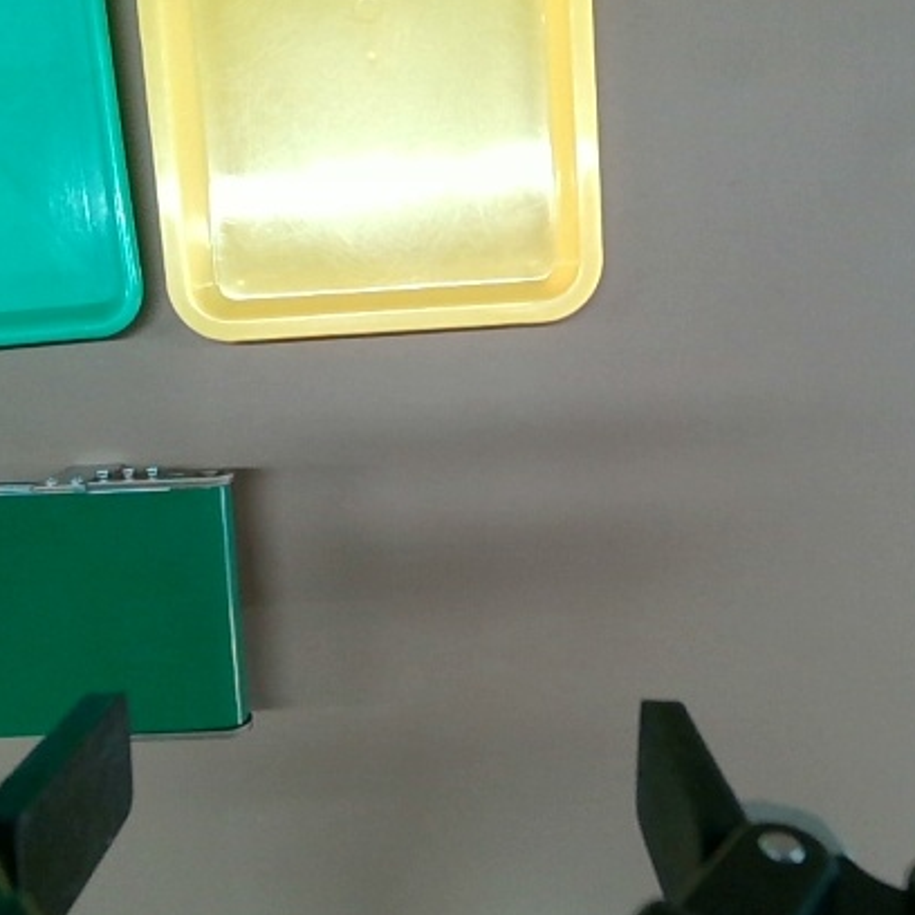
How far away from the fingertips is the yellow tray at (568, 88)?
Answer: 44.3 cm in a straight line.
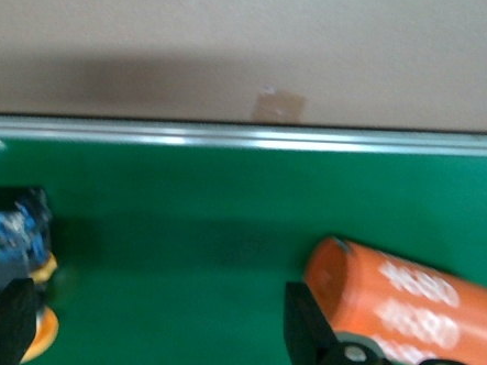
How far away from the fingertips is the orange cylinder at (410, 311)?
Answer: 12.5 cm in a straight line.
